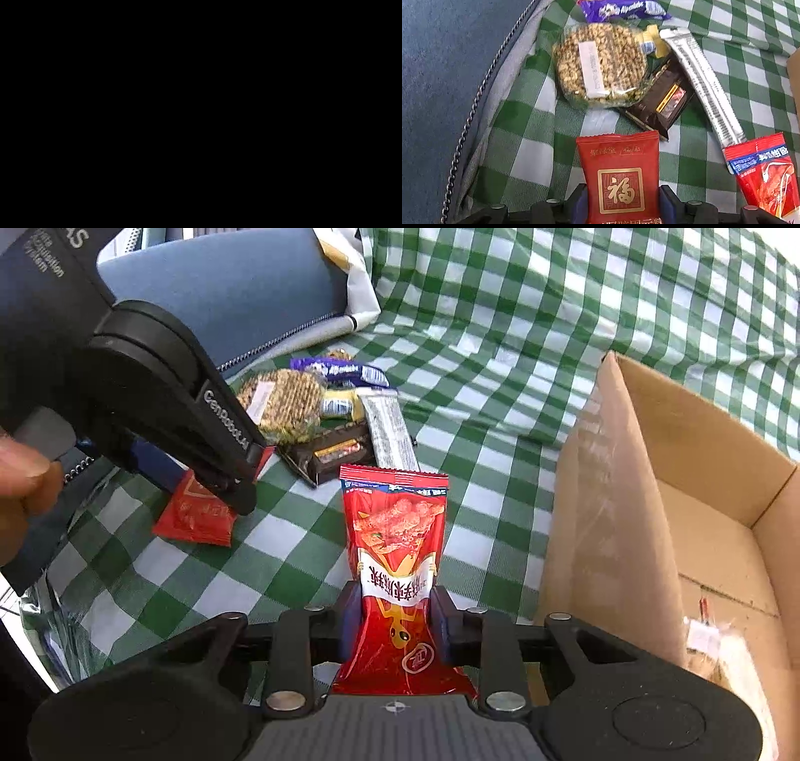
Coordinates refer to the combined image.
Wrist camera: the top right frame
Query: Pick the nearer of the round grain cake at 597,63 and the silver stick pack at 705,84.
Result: round grain cake
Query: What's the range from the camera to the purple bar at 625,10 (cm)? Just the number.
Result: 27.3
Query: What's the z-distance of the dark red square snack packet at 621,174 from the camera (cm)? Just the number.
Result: 14.8
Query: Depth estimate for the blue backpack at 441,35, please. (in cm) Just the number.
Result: 12.3
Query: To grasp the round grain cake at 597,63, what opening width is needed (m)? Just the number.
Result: 0.079
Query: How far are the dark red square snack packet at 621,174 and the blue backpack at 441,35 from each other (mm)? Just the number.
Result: 143
